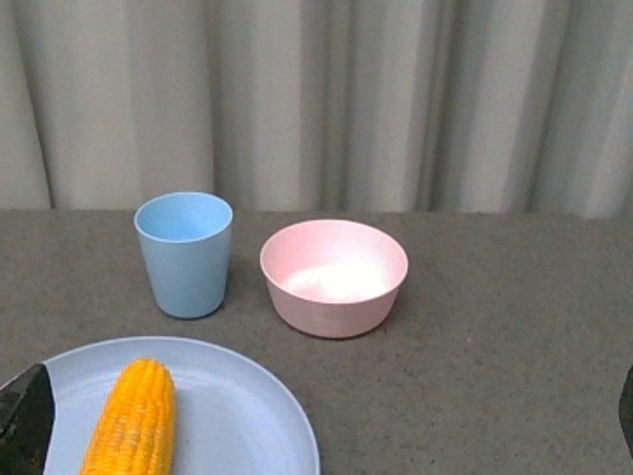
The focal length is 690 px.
(1) I'd like the distance from the camera to the surface at [337, 2]. Roughly is fine.
Solution: 65 centimetres
(2) From this vantage point, how far off is the surface at [85, 134]? Roughly is fine.
Solution: 67 centimetres
(3) Of the surface at [195, 382] and the surface at [507, 87], which one is farther from the camera?
Solution: the surface at [507, 87]
